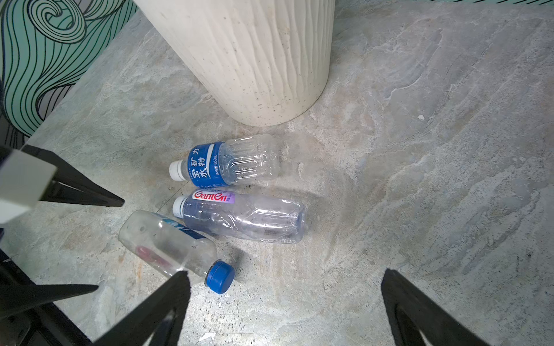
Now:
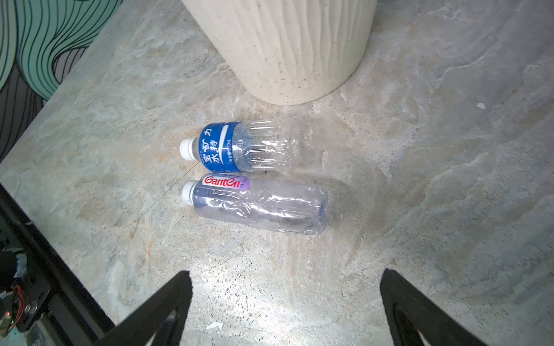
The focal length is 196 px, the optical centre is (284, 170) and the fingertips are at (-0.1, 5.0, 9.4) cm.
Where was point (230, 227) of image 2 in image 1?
[219, 239]
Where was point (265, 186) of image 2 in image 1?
[249, 200]
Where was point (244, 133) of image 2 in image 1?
[228, 151]
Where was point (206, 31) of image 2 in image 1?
[192, 69]
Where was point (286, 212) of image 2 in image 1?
[267, 223]
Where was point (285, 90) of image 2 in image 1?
[262, 113]
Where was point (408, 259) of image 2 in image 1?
[376, 248]
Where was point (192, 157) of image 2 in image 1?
[180, 177]
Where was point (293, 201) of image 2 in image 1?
[274, 213]
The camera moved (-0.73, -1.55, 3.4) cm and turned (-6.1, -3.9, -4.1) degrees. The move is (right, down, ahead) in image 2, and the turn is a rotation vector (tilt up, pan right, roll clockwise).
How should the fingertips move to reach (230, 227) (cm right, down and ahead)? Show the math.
Match in image 1: (219, 239)
Lens distortion: small
Corrected for the turn = (219, 239) rotated by (6.1, 3.9, 4.1) degrees = (231, 211)
Shift in y = 211 - 227 = -16 px
Pixels from centre = 211 - 170 = 41 px
Depth = (focal length · move down - pixels from centre · move ahead) / shift = (196 · (-1.55) - 41 · 3.4) / (-16) = (-303.8 - 139.4) / (-16) = -443.2 / (-16) = 27.7 cm
Right of the camera ≈ -7.6 cm
Down from the camera ≈ 7.6 cm
Offset = (right, down, depth) - fingertips = (-7.6, 7.6, 27.7) - (-0.1, 5.0, 9.4) = (-7.5, 2.6, 18.3) cm
Would closing now pinch that exact spot? no
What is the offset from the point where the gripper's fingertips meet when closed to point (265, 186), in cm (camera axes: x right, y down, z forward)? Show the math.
Match in image 1: (249, 200)
Lens distortion: small, but non-square pixels can throw off triangulation
Depth ≈ 22.0 cm
Right of the camera = (x - centre x) · depth / focal length = (265 - 284) · 22.0 / 196 = -2.1 cm
Down from the camera = (y - centre y) · depth / focal length = (186 - 170) · 22.0 / 196 = 1.8 cm
Offset = (right, down, depth) - fingertips = (-2.1, 1.8, 22.0) - (-0.1, 5.0, 9.4) = (-2.0, -3.2, 12.6) cm
Would closing now pinch that exact spot? no
